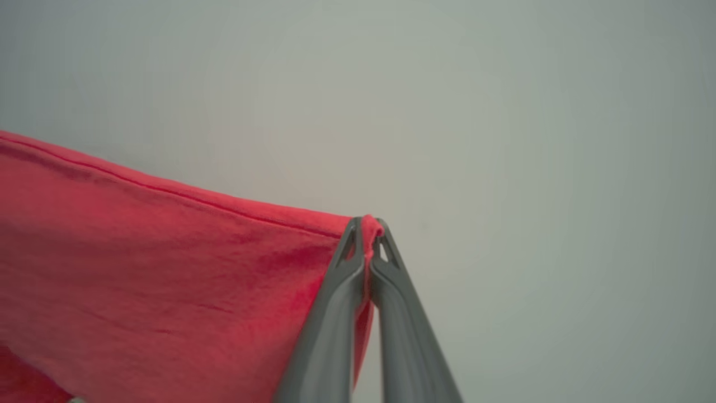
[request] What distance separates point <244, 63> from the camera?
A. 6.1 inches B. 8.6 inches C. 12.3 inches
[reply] C.
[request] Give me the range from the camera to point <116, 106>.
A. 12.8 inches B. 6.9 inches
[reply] A.
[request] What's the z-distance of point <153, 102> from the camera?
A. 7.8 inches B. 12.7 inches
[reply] B.
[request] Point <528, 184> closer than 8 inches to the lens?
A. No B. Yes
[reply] A.
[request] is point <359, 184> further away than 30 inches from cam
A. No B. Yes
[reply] A.
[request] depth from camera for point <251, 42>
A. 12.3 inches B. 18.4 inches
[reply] A.
